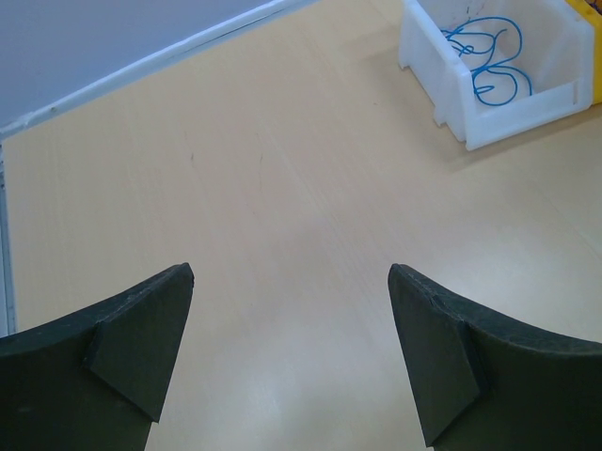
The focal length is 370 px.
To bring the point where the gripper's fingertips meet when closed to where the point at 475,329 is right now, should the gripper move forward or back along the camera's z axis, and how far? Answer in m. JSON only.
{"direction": "back", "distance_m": 0.069}

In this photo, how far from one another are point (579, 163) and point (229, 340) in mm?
356

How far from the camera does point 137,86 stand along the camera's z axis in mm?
464

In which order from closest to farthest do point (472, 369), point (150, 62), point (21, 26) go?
point (472, 369)
point (21, 26)
point (150, 62)

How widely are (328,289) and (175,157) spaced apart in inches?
8.98

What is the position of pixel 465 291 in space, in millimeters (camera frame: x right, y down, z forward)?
(134, 51, 305)

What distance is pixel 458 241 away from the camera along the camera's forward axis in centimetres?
32.3

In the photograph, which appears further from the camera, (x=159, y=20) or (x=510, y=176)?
(x=159, y=20)

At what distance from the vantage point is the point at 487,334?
7.7 centimetres

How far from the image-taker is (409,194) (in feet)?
1.143

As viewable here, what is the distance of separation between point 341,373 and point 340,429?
40mm

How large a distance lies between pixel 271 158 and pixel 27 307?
0.283 metres

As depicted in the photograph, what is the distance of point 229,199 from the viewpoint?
1.227 feet

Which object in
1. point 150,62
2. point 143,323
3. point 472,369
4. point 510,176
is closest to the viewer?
point 472,369

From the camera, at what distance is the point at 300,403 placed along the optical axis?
0.944 ft

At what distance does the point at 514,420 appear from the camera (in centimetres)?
6.5

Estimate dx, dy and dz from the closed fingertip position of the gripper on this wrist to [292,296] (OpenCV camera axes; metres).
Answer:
(-0.005, 0.041, 0.175)

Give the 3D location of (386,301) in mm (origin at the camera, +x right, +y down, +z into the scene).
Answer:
(69, 59, 311)

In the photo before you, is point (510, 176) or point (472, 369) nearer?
point (472, 369)

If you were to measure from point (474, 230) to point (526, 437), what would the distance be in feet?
0.940

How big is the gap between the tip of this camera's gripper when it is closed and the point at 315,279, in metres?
0.180

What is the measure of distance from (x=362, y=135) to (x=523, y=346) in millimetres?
339

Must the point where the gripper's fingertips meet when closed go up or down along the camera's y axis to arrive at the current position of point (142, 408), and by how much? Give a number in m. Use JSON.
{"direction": "down", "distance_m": 0.035}

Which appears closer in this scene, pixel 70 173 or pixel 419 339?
pixel 419 339

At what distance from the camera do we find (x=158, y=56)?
1.598 feet

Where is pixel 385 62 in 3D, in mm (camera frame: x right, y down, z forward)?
(93, -194, 421)

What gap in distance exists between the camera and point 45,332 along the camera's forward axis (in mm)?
82
